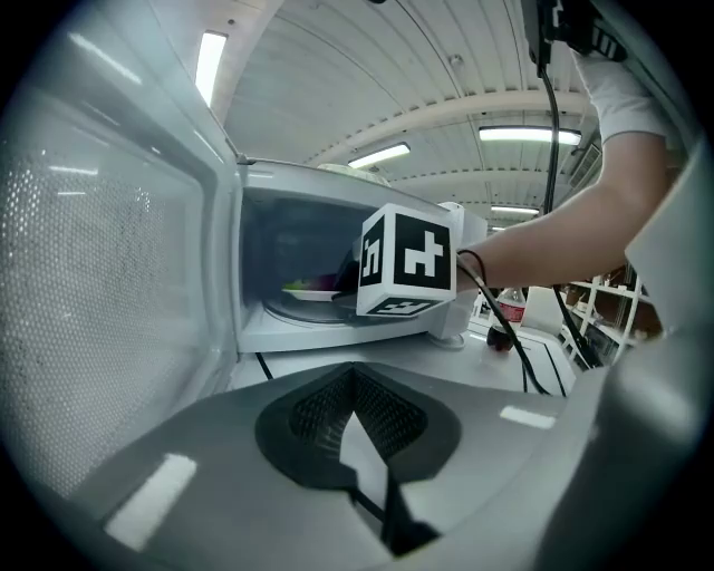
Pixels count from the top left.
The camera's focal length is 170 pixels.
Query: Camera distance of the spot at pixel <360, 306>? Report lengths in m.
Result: 0.153 meters.
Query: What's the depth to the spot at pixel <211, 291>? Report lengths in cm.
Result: 12.5 centimeters.
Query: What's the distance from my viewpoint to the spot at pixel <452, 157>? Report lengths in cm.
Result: 233.3 centimeters.
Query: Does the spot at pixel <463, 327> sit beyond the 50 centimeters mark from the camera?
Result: Nope.
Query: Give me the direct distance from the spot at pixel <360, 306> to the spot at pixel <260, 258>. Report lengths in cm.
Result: 32.8 centimeters.
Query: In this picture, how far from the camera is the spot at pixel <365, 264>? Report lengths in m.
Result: 0.152 meters.
